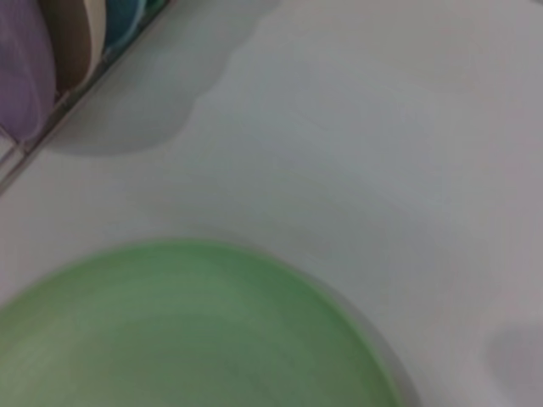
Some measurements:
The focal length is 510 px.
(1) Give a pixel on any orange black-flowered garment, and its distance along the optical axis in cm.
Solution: no orange black-flowered garment in this image
(2) distance camera the plate at <187, 331>
Solution: 24.8 cm
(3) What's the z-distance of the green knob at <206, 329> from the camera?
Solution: no green knob in this image
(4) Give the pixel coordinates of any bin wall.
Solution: no bin wall in view
(5) In terms of distance from the camera, does pixel <520, 58> exceed pixel <506, 370>?
Solution: yes
(6) distance camera pixel <113, 370>
Solution: 24.3 cm
